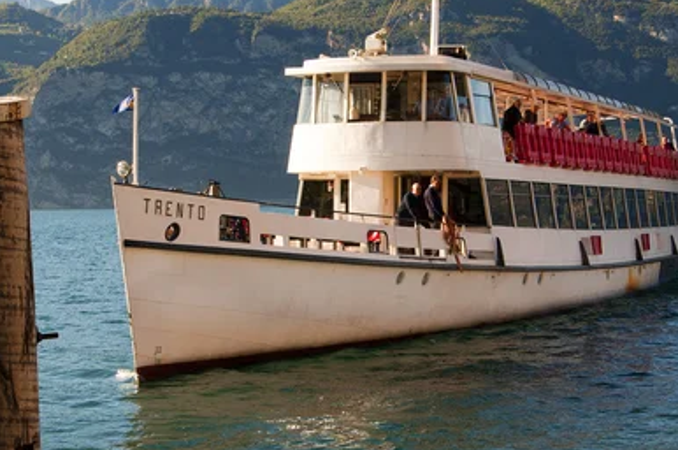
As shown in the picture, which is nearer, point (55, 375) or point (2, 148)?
point (2, 148)

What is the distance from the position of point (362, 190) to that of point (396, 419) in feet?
25.7

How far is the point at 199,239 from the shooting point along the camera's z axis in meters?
18.1

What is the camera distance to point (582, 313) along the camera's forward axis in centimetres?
2667

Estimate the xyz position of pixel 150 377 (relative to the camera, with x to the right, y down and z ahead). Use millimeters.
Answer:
(-2577, 2072, 18463)

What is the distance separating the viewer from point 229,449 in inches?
564

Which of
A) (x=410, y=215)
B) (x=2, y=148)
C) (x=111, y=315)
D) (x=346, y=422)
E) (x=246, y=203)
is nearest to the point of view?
(x=2, y=148)

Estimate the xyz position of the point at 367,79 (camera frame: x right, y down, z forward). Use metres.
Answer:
(0.49, -2.47, 23.27)

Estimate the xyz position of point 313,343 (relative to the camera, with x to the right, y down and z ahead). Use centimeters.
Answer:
(-37, 174, 1992)

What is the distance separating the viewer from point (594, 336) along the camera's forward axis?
76.8 feet

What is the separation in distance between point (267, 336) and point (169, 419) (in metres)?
3.31

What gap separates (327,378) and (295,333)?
129cm

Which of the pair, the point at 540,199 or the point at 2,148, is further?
the point at 540,199

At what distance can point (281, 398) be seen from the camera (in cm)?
1720

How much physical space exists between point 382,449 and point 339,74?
34.0 feet

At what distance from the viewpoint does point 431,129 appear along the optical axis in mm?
22956

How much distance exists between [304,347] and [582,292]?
9.12 m

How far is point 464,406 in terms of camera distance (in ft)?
54.6

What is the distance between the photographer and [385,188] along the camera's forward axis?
2324 cm

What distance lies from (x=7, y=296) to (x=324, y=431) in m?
10.0

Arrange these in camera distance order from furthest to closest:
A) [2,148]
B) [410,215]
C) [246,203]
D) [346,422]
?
[410,215] → [246,203] → [346,422] → [2,148]

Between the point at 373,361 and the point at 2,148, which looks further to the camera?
the point at 373,361

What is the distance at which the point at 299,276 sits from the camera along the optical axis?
19.2 meters
